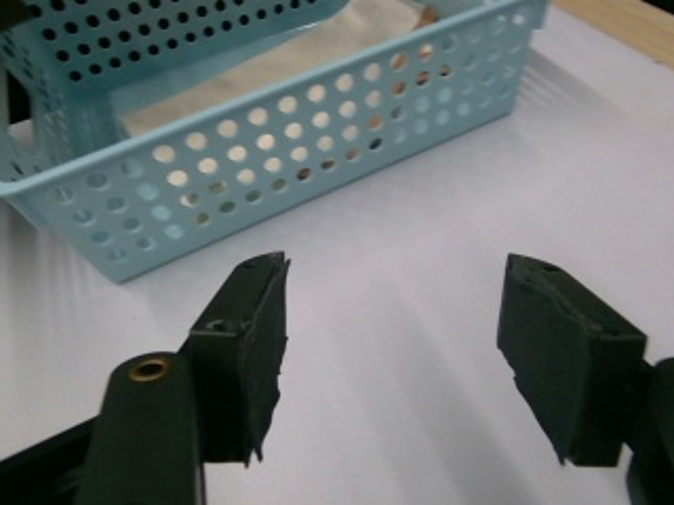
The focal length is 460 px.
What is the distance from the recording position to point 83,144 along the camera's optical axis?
1.058ft

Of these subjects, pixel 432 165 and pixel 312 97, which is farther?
pixel 432 165

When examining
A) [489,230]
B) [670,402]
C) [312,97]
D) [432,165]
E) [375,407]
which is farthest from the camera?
[432,165]

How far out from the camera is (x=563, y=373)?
0.077 metres

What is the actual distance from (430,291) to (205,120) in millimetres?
131

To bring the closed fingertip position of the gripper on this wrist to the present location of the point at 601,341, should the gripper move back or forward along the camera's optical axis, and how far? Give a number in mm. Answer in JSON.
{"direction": "back", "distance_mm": 44}

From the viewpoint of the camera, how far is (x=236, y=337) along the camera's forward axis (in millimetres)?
70

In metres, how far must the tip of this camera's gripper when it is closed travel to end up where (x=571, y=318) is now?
0.047

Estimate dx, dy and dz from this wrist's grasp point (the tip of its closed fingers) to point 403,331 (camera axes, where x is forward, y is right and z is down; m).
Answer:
(0.102, 0.019, 0.031)

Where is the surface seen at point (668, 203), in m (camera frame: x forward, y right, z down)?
(0.240, 0.179, -0.027)

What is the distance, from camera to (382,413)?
0.193 meters

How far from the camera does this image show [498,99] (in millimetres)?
282

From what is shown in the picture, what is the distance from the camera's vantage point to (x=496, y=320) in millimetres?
211

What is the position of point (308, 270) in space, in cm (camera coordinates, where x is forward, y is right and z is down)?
(24.3, -1.5, 0.9)

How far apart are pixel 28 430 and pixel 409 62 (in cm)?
25.0

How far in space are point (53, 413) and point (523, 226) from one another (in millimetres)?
249

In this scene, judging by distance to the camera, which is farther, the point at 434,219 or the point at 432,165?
the point at 432,165

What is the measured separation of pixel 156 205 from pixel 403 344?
136 millimetres

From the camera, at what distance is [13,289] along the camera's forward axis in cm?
26.3

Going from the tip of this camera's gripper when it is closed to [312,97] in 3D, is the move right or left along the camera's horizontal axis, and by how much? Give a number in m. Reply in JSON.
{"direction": "left", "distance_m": 0.023}

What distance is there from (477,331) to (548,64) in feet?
0.753

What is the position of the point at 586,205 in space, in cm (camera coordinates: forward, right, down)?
(24.6, 13.7, -2.6)

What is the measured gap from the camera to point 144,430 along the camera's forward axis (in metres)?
0.057

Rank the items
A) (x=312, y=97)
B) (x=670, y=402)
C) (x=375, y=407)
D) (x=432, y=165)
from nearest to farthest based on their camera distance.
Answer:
(x=670, y=402)
(x=375, y=407)
(x=312, y=97)
(x=432, y=165)

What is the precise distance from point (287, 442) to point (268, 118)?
145mm

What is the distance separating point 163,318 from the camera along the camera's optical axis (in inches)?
9.31
